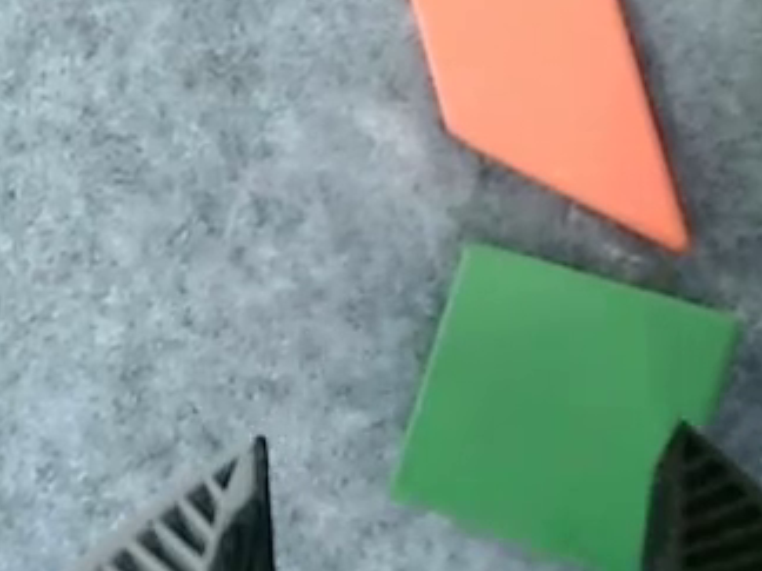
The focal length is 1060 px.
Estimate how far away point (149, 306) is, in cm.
16.0
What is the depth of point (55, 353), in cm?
16.4
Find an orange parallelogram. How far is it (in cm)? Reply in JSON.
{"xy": [535, 71], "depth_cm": 13.7}
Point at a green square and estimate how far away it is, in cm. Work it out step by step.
Pixel: (565, 372)
Edges: (522, 543), (605, 281)
Apparent size = √((605 - 522)² + (543 - 281)²) = 275 px
Actual size ≈ 3.5 cm
Distance = focal length × actual size / apparent size = 1060 × 3.5 / 275 = 13.5 cm
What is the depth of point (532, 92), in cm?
13.7
